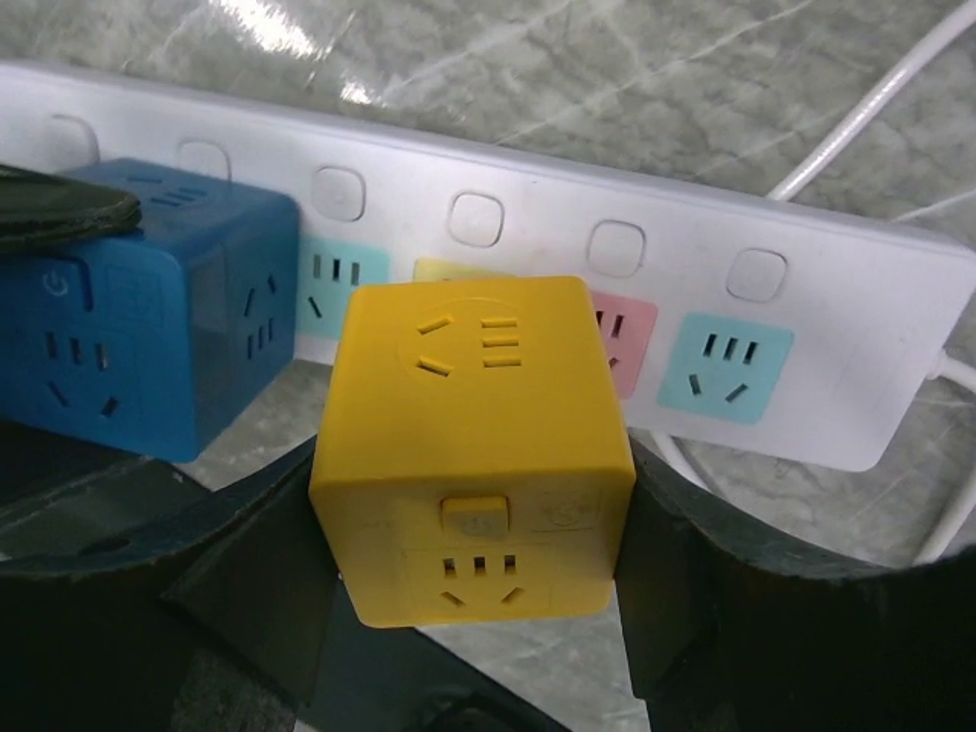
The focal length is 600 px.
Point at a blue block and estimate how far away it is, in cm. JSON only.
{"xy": [144, 336], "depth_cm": 13.7}
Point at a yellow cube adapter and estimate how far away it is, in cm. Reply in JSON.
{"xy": [473, 473], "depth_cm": 10.4}
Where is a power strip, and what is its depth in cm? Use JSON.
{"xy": [773, 328], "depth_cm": 17.0}
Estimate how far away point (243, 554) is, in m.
0.09
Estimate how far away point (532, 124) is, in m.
0.19
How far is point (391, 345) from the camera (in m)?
0.13
